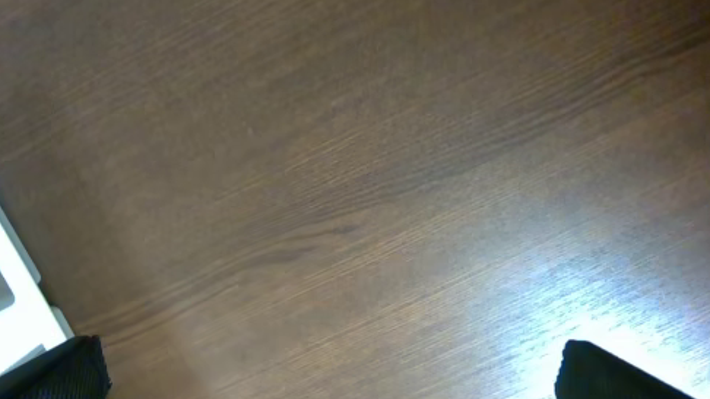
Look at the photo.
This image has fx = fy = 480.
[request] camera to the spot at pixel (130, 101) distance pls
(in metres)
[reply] 0.367 m
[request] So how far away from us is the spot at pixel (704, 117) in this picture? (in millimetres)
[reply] 380 mm
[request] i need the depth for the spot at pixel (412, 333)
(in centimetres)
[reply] 39.2 cm
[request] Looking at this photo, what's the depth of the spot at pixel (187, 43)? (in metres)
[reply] 0.363 m
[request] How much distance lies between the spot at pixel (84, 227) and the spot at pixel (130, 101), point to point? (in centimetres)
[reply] 11.0 cm
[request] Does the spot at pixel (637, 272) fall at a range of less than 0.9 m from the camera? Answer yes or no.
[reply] Yes
